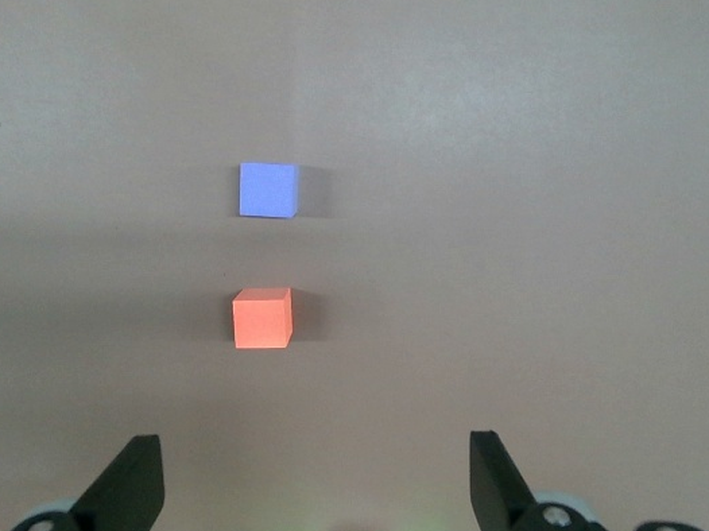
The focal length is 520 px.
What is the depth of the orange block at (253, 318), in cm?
61.9
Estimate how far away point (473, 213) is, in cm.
65.2
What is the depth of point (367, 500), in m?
0.735
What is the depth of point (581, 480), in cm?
72.0
